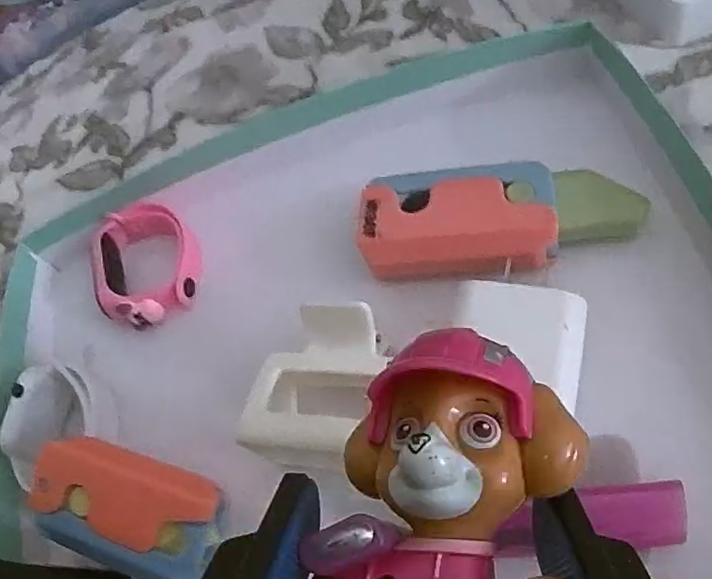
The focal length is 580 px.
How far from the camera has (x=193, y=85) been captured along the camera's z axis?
32.4 cm

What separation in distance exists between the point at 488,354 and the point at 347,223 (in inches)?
5.29

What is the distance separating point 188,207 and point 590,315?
185 millimetres

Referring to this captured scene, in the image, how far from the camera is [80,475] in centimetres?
17.5

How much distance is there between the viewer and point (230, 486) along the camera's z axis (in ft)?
0.637

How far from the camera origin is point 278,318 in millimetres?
222

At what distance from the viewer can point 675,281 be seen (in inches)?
7.04

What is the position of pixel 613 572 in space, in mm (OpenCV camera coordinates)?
(41, 46, 78)

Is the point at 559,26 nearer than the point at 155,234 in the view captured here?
Yes

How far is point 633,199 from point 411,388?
13.0 centimetres

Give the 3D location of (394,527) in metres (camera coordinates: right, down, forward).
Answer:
(0.007, 0.044, 0.099)

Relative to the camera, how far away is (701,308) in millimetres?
171

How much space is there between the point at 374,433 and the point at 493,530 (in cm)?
3.0

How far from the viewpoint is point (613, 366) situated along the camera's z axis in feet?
0.566

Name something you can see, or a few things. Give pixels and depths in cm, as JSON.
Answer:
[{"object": "teal-rimmed tray", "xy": [659, 332], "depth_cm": 17.3}, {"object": "white power strip", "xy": [684, 7], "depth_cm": 22.0}, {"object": "pup figurine", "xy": [441, 501], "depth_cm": 9.4}, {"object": "pink watch", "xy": [147, 260], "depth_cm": 26.1}, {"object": "white hair clip", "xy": [306, 408], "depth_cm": 17.8}, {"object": "coral case", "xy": [456, 230], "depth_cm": 19.2}]

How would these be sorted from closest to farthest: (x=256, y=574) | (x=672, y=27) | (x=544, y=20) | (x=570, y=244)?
(x=256, y=574)
(x=570, y=244)
(x=672, y=27)
(x=544, y=20)

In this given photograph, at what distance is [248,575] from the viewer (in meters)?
0.083

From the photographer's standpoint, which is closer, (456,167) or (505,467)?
(505,467)
